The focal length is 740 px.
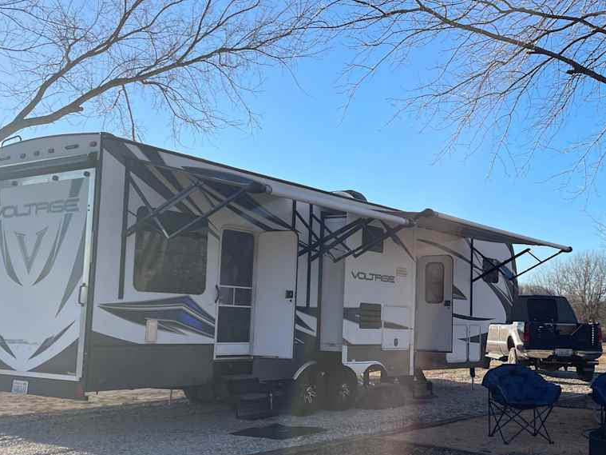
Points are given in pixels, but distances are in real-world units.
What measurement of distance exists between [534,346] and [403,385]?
5.31 metres

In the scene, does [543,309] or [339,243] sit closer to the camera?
[339,243]

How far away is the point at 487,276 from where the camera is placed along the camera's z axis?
44.8ft

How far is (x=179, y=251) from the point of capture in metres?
8.74

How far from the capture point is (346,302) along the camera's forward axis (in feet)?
34.0

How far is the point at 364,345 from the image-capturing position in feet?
34.7

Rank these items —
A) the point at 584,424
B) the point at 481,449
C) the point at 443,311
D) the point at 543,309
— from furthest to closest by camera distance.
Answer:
the point at 543,309 → the point at 443,311 → the point at 584,424 → the point at 481,449

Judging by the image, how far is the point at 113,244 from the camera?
7967mm

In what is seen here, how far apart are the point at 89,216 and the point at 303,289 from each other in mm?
3233

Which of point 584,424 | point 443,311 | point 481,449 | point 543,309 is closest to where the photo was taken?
point 481,449

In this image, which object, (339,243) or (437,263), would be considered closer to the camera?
(339,243)

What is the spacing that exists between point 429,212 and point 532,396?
352 centimetres

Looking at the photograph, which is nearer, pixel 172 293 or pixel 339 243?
pixel 172 293

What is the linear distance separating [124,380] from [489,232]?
666 centimetres

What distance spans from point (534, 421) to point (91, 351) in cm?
485

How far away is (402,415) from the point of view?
10243mm

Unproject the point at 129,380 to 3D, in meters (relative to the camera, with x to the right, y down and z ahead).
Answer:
(-1.82, 1.62, 7.95)

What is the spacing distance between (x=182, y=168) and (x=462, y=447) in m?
4.29

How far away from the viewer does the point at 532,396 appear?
7666mm

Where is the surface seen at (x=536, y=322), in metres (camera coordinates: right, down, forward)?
(5.27, 2.15, 16.11)

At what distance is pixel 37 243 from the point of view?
27.3 feet

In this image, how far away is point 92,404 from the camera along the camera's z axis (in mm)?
11033

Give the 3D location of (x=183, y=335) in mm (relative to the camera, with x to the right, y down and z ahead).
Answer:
(-1374, 1255, 8646)
